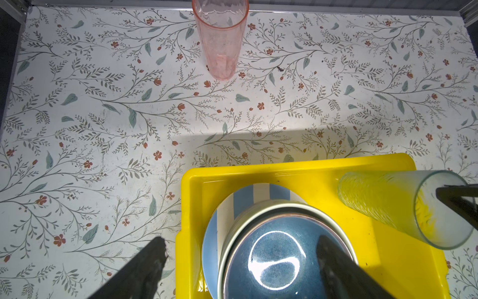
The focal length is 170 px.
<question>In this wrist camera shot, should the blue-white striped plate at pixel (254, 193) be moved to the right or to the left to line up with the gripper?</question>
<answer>left</answer>
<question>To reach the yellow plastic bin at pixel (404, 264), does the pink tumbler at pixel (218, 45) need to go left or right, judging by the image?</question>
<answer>right</answer>
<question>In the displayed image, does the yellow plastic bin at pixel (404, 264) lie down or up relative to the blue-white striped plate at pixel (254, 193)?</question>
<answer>down</answer>
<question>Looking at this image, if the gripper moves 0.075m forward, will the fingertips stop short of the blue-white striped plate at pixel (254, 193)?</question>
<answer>yes</answer>
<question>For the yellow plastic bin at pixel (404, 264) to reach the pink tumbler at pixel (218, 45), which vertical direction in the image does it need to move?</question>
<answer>up</answer>
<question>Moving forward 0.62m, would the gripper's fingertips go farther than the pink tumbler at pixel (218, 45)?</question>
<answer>yes</answer>
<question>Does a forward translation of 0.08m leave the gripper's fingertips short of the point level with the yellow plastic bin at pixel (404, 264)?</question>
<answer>yes</answer>
